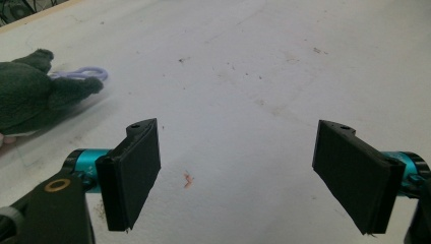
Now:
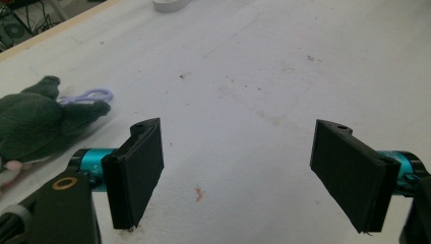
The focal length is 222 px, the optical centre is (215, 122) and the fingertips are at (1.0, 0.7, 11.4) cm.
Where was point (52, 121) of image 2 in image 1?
[39, 93]
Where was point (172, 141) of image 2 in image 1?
[164, 125]
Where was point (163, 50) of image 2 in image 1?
[164, 33]
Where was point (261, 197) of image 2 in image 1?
[254, 188]
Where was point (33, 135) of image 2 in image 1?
[17, 106]
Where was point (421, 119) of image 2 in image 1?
[430, 118]
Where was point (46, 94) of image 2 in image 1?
[36, 66]
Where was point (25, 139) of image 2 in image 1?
[8, 110]
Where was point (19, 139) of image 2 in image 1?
[1, 109]
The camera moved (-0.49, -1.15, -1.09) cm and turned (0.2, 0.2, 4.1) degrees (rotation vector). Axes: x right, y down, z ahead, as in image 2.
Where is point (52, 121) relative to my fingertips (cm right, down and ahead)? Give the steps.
Match in image 1: (39, 93)
Lens distortion: small
Corrected for the turn = (39, 93) rotated by (-0.2, -0.2, -4.1) degrees = (36, 106)
Parallax in x = 36 - 52 = -16 px
Pixels from centre = 36 - 215 = -179 px
Depth = (focal length · move right - pixels from centre · move ahead) / parallax = (222 · (-0.49) - (-179) · (-1.09)) / (-16) = (-108.78 - 195.11) / (-16) = -303.89 / (-16) = 19.0 cm
Right of the camera ≈ -14.2 cm
Down from the camera ≈ -0.1 cm
Offset = (right, down, depth) - fingertips = (-14.2, -0.1, 19.0) - (1.0, 0.7, 11.4) = (-15.2, -0.8, 7.6) cm
Between the fingers? no
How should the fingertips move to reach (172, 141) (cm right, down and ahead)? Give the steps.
Match in image 1: (164, 125)
Lens distortion: small
Corrected for the turn = (164, 125) rotated by (-0.2, -0.2, -4.1) degrees = (164, 129)
Parallax in y = 129 - 141 = -12 px
Pixels from centre = 129 - 122 = 7 px
Depth = (focal length · move down - pixels from centre · move ahead) / parallax = (222 · (-1.15) - 7 · (-1.09)) / (-12) = (-255.3 - (-7.63)) / (-12) = -247.67 / (-12) = 20.6 cm
Right of the camera = (x - centre x) · depth / focal length = (172 - 215) · 20.6 / 222 = -4.0 cm
Down from the camera = (y - centre y) · depth / focal length = (141 - 122) · 20.6 / 222 = 1.8 cm
Offset = (right, down, depth) - fingertips = (-4.0, 1.8, 20.6) - (1.0, 0.7, 11.4) = (-5.0, 1.1, 9.2) cm
Between the fingers? no
